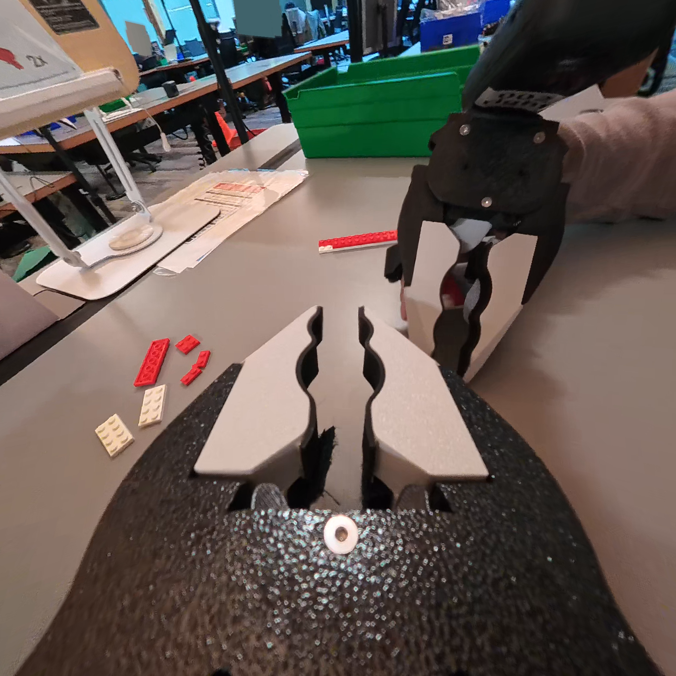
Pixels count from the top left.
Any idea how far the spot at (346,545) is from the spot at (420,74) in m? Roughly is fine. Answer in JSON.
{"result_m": 0.74}
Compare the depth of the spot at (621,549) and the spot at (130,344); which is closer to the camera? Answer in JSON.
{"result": "spot at (621,549)"}
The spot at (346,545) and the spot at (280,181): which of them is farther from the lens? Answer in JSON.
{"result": "spot at (280,181)"}
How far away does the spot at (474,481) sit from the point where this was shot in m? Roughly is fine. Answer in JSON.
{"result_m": 0.06}
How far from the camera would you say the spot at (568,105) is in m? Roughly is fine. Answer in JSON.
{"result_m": 0.53}
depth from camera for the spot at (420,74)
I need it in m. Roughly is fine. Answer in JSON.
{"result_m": 0.54}
